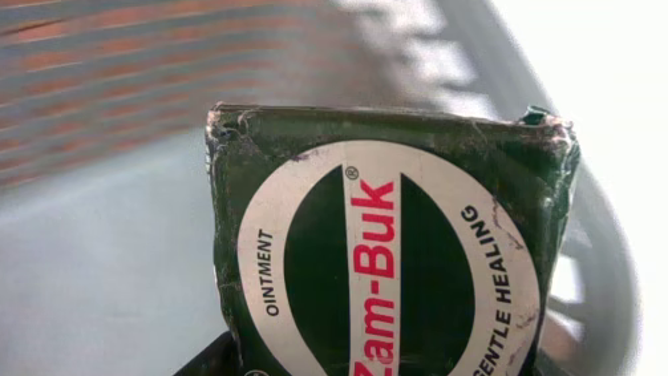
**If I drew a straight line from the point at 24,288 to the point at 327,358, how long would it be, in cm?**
Somewhere around 31.7cm.

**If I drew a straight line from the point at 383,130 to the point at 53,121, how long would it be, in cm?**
Somewhere around 24.4cm.

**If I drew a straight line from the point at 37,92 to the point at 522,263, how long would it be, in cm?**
Somewhere around 24.8cm.

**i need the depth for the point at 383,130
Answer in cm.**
I'd say 7.5cm.

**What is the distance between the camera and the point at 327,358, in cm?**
Its depth is about 8.0cm.

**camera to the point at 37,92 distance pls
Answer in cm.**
Estimated at 22.8cm.

